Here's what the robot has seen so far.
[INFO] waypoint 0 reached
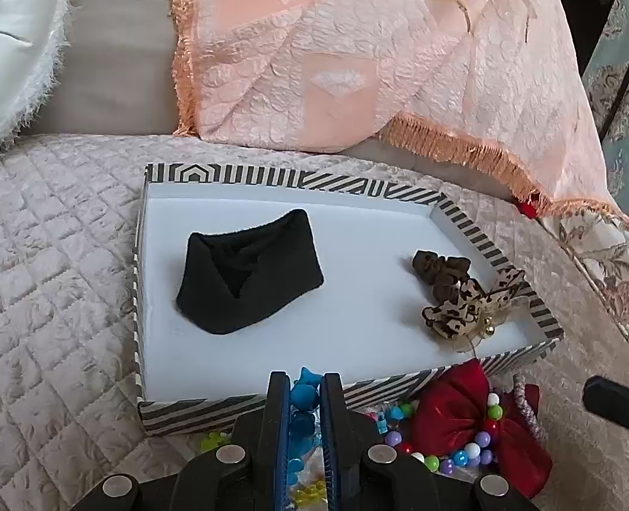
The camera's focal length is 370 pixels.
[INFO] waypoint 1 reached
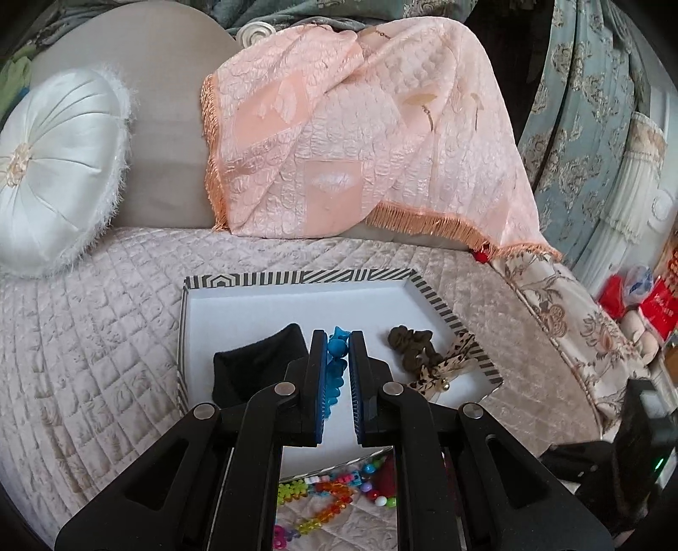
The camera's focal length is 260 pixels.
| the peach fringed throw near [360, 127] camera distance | 16.1 inches. |
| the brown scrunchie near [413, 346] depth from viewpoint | 11.1 inches. |
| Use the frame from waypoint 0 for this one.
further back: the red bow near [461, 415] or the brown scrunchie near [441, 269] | The brown scrunchie. |
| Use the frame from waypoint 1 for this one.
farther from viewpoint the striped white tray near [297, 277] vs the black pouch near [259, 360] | The striped white tray. |
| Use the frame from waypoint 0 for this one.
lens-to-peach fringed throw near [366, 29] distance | 17.0 inches. |
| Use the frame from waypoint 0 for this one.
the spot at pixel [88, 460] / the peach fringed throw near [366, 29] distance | 21.2 inches. |
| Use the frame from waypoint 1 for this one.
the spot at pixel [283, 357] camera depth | 8.3 inches. |
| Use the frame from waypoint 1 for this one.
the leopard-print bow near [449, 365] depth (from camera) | 10.7 inches. |
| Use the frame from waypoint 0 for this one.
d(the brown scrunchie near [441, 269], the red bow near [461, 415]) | 5.8 inches. |
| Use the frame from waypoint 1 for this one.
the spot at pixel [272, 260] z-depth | 15.5 inches. |
